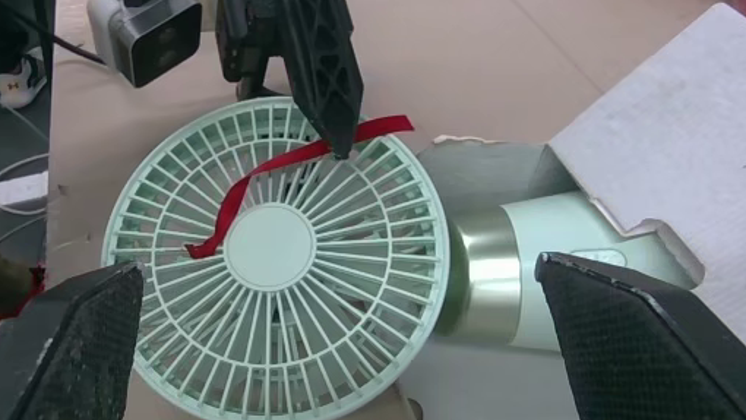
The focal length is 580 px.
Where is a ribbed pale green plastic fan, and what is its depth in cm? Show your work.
Position in the image: (280, 332)
Edge pixels: (114, 209), (432, 327)
Size in the image = √((432 - 114)² + (327 - 209)²) = 339 px
True size ≈ 13.9 cm
Distance = focal length · true size / size in the image = 580 · 13.9 / 339 = 23.8 cm
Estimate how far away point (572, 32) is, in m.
0.45
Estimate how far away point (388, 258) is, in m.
0.23
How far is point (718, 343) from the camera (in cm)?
6.5
